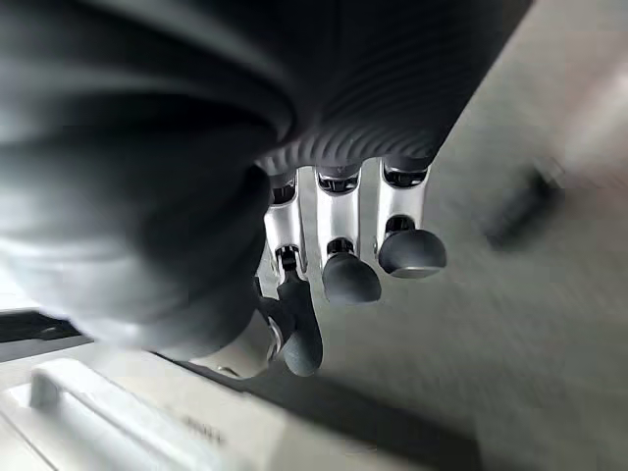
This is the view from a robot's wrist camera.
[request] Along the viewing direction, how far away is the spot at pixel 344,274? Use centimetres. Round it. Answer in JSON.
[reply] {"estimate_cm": 14}
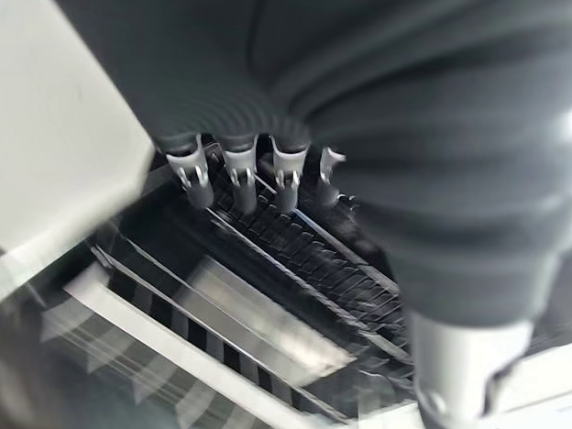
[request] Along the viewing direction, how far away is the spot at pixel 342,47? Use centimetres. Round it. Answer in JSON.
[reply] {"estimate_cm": 5}
